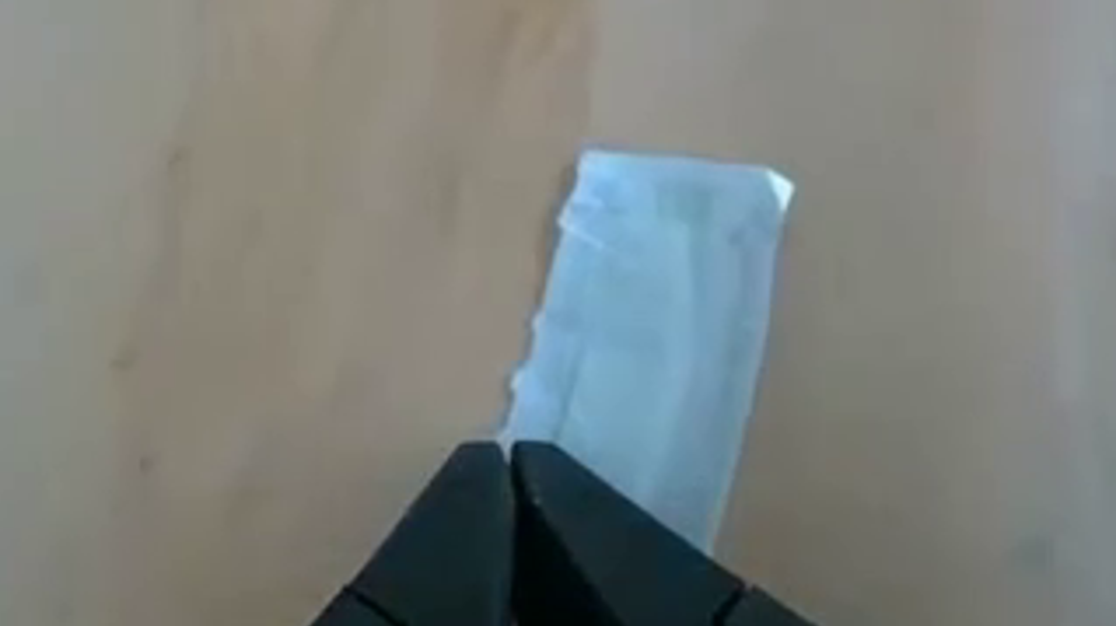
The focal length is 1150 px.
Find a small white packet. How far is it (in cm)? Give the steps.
Position in the image: (631, 382)
Opposite edges: (542, 303), (757, 366)
Size in pixels = sqrt((757 - 542)^2 + (366 - 303)^2) = 224 px
Physical size ≈ 2.0 cm
Depth = focal length * physical size / size in pixels = 1150 * 2.0 / 224 = 10.3 cm
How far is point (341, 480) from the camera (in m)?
0.106
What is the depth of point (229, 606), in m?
0.106
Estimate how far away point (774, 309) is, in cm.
10.1
